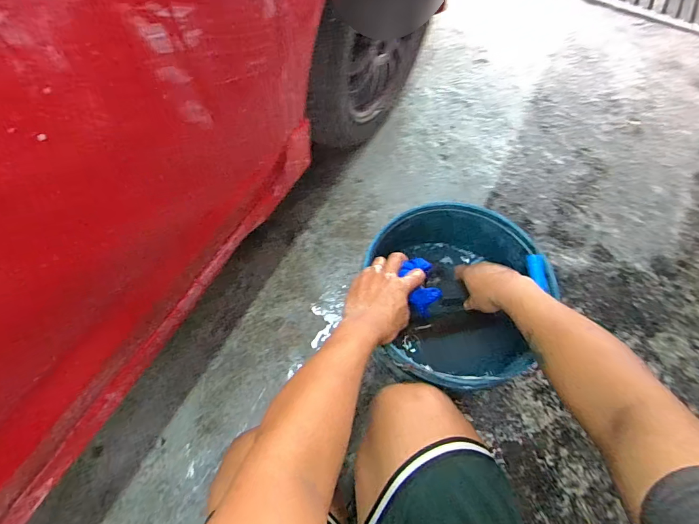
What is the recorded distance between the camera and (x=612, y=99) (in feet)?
3.991

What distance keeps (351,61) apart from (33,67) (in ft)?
2.145

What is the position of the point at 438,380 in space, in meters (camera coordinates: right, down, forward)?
(0.130, 0.175, 0.550)

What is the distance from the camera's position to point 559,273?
3.260 feet

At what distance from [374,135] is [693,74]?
1.126 m

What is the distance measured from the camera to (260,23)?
1.622 ft

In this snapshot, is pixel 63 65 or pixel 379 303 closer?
pixel 63 65

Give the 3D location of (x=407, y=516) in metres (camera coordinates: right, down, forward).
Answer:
(0.066, 0.293, 0.428)

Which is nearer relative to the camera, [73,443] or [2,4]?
[2,4]

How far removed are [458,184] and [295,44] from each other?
2.109 feet

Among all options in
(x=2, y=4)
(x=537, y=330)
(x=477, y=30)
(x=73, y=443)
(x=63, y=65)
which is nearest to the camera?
(x=2, y=4)

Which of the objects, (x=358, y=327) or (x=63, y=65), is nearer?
(x=63, y=65)

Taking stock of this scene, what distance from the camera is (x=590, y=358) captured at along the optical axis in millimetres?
409

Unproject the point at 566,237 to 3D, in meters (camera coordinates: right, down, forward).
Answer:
(0.593, -0.067, 1.031)

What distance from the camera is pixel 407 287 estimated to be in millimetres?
549

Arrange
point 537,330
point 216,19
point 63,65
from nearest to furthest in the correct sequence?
point 63,65, point 216,19, point 537,330

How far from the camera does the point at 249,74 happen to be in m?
0.513

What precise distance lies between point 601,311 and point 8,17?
1.151 m

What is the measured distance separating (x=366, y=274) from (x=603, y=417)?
0.331 meters

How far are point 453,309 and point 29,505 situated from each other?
0.774 m

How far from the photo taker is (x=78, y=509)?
745 millimetres

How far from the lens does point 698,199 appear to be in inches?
43.01

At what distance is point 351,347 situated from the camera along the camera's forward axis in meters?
0.448
